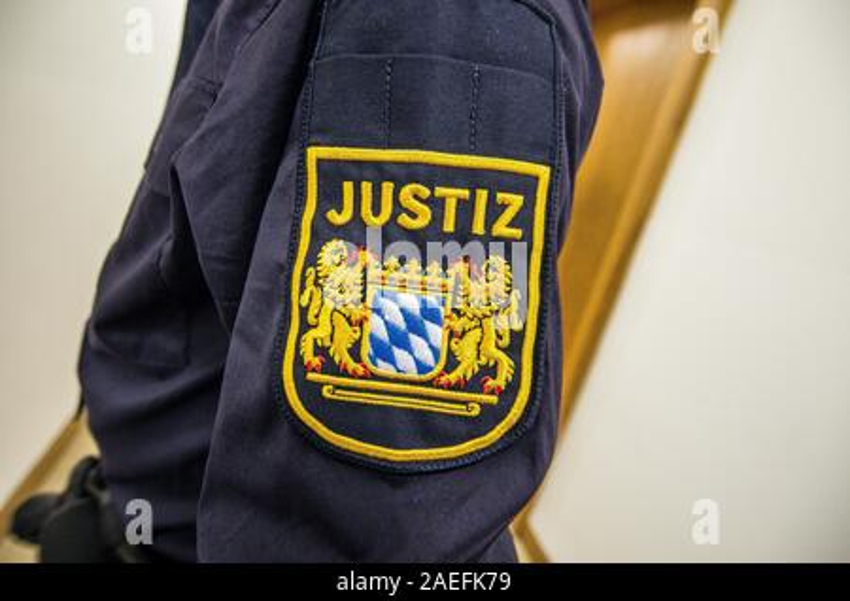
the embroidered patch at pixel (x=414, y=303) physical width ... 0.07 m
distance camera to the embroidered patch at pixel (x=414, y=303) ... 0.16 m
